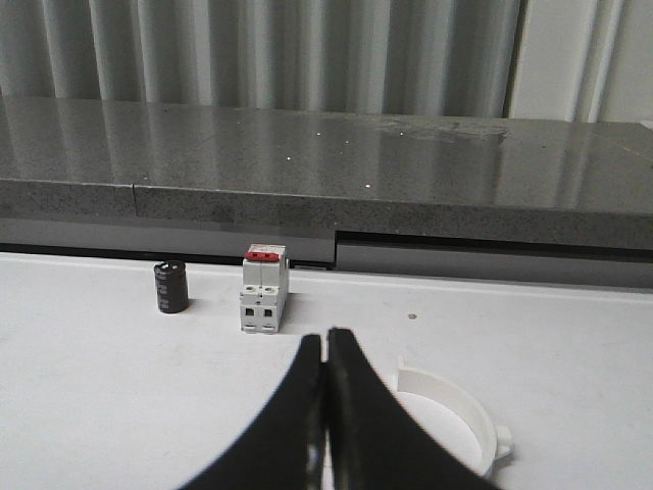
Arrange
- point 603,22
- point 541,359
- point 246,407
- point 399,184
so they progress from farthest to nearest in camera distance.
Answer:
point 603,22
point 399,184
point 541,359
point 246,407

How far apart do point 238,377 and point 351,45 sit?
79.5 centimetres

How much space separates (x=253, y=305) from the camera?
18.28 inches

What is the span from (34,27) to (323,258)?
0.92 metres

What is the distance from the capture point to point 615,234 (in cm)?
53.6

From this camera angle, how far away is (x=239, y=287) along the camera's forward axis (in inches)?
21.86

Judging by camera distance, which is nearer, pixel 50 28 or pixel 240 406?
pixel 240 406

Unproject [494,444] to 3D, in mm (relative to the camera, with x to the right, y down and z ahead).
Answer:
(113, 140, 335)

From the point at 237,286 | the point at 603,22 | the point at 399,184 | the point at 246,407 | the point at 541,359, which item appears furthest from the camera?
the point at 603,22

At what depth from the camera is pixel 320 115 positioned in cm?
101.5

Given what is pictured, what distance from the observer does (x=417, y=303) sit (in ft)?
1.75

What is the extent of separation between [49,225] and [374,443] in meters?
0.63

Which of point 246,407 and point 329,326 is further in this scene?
point 329,326

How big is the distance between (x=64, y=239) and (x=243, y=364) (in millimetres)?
324

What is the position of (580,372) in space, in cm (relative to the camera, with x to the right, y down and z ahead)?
(22.1, 12.0, 43.6)

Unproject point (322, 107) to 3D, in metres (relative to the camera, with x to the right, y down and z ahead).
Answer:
(-0.001, -0.263, 1.056)

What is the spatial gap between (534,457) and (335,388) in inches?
12.68

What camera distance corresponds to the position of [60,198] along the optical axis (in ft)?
1.89

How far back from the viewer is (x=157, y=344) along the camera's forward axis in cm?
45.5

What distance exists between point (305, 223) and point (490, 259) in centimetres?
21.7

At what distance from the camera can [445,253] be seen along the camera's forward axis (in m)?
0.58

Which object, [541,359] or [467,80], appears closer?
[541,359]

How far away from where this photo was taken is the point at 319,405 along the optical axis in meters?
0.08
